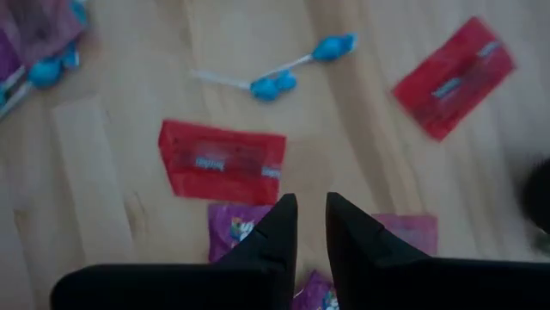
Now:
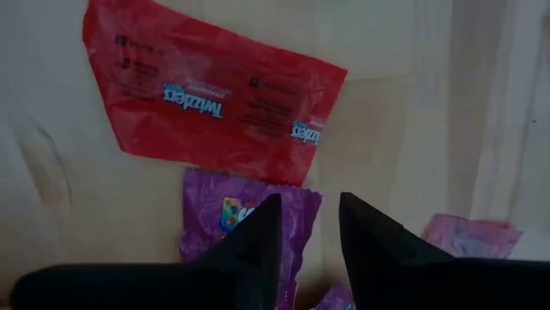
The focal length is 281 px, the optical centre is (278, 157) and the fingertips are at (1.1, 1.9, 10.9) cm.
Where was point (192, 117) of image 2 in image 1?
[209, 172]
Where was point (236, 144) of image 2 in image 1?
[234, 184]
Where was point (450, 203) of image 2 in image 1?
[377, 205]
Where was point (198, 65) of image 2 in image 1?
[210, 146]
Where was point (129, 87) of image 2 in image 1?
[178, 162]
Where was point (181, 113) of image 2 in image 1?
[204, 171]
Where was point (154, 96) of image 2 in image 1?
[190, 164]
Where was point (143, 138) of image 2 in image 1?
[186, 187]
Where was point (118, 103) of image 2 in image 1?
[173, 170]
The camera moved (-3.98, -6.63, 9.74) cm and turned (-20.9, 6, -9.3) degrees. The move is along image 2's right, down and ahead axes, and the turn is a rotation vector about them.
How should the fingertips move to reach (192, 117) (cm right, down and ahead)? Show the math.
Same point in image 1: (209, 172)
Lens distortion: small
Corrected for the turn = (209, 172) rotated by (20.9, -6, 9.3) degrees = (179, 50)
Shift in y = 50 − 117 = -67 px
Pixels from centre = 50 − 157 = -107 px
Depth = (focal length × move down − pixels from centre × move ahead) ÷ shift = (281 × (-6.63) − (-107) × 9.74) ÷ (-67) = (-1863.03 − (-1042.18)) ÷ (-67) = -820.85 ÷ (-67) = 12.3 cm
Right of the camera = (x − centre x) × depth ÷ focal length = (192 − 278) × 12.3 ÷ 281 = -3.8 cm
Down from the camera = (y − centre y) × depth ÷ focal length = (117 − 157) × 12.3 ÷ 281 = -1.8 cm
From the fingertips = (right, down, depth) − fingertips = (-3.8, -1.8, 12.3) − (1.1, 1.9, 10.9) = (-4.9, -3.7, 1.4) cm
If I closed now, would that point be between the fingertips? no
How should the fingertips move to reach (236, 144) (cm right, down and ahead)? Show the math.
Same point in image 1: (234, 184)
Lens distortion: small
Corrected for the turn = (234, 184) rotated by (20.9, -6, 9.3) degrees = (205, 69)
Shift in y = 69 − 144 = -75 px
Pixels from centre = 69 − 157 = -88 px
Depth = (focal length × move down − pixels from centre × move ahead) ÷ shift = (281 × (-6.63) − (-88) × 9.74) ÷ (-75) = (-1863.03 − (-857.12)) ÷ (-75) = -1005.91 ÷ (-75) = 13.4 cm
Right of the camera = (x − centre x) × depth ÷ focal length = (236 − 278) × 13.4 ÷ 281 = -2.0 cm
Down from the camera = (y − centre y) × depth ÷ focal length = (144 − 157) × 13.4 ÷ 281 = -0.6 cm
From the fingertips = (right, down, depth) − fingertips = (-2.0, -0.6, 13.4) − (1.1, 1.9, 10.9) = (-3.1, -2.5, 2.5) cm
If I closed now, would that point be between the fingertips? no
